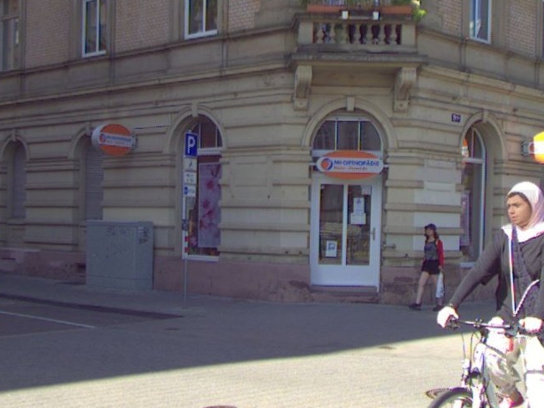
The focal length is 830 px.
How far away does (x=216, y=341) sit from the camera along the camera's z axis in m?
11.2

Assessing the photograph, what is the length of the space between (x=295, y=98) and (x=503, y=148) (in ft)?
17.2

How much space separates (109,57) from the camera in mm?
19343

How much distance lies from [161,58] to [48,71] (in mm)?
4009

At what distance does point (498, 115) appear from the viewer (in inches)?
723

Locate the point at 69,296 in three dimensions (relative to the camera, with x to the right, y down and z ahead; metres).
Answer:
(-4.25, 1.85, 17.04)

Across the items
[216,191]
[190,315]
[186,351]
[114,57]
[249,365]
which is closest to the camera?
[249,365]

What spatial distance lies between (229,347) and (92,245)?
8895mm

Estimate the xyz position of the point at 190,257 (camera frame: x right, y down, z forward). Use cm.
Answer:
(-181, 114, 1800)

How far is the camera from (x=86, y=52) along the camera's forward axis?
20251mm

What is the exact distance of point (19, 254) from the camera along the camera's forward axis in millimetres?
21282

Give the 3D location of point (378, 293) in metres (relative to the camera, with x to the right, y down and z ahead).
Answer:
(2.04, 1.67, 16.23)

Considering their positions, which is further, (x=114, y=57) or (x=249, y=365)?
(x=114, y=57)

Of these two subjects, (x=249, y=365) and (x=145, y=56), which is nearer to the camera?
(x=249, y=365)

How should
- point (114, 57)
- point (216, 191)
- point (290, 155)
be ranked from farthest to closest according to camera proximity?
point (114, 57), point (216, 191), point (290, 155)

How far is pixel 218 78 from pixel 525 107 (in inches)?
274

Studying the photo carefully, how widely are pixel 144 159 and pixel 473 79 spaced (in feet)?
23.8

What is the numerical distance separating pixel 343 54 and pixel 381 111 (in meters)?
1.57

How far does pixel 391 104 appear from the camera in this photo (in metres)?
16.4

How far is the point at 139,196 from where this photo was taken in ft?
61.5

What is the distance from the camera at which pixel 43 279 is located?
776 inches

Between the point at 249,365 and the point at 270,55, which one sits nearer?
the point at 249,365

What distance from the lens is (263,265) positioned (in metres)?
16.5
